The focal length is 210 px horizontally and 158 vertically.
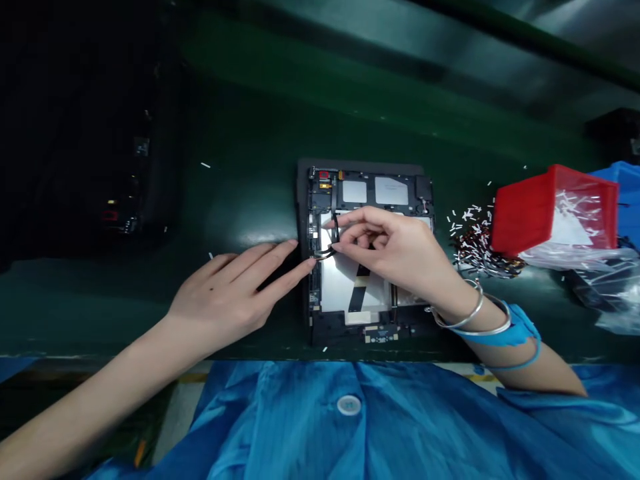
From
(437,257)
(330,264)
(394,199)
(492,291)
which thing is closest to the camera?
(437,257)

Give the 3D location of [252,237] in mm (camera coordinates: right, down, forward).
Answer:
(-75, -4, 235)

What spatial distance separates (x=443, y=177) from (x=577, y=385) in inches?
12.47

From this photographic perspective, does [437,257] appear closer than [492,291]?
Yes

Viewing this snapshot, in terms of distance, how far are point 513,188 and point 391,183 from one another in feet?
0.59

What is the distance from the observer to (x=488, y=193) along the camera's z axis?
11.58 inches

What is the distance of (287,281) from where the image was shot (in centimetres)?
17.5

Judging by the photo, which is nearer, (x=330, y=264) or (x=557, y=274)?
(x=330, y=264)

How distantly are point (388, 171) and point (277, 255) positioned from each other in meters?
0.18

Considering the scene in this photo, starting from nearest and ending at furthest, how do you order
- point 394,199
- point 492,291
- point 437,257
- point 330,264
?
point 437,257 → point 330,264 → point 394,199 → point 492,291

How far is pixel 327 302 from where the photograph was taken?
207 millimetres

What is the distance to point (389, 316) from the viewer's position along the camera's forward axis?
0.21 metres

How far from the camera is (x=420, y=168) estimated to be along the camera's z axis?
9.70 inches

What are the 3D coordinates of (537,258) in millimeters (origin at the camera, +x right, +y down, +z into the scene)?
(258, 30, 238)

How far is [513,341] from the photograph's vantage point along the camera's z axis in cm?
16.5

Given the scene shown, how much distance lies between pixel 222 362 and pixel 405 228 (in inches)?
14.59

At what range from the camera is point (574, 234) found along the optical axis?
244mm

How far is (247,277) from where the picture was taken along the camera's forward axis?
158 mm

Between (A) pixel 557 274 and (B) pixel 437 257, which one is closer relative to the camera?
(B) pixel 437 257

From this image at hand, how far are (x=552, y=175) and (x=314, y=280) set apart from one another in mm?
303

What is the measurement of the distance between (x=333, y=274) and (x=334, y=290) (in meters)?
0.02

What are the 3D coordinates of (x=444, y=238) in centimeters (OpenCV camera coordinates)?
(16.4, -0.3, 26.9)

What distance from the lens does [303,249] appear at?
0.694 ft
